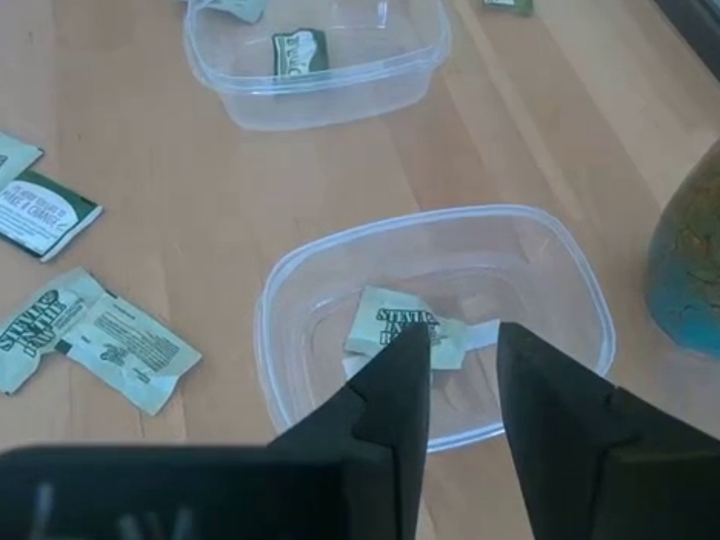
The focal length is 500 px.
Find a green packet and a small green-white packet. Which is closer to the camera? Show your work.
Green packet: at (299, 46), depth ~ 32.7 cm
Small green-white packet: at (36, 213), depth ~ 26.5 cm
Comparison: 26.5 < 32.7
Closer: small green-white packet
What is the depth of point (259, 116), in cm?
29.2
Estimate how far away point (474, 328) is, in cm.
25.6
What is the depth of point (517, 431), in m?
0.09
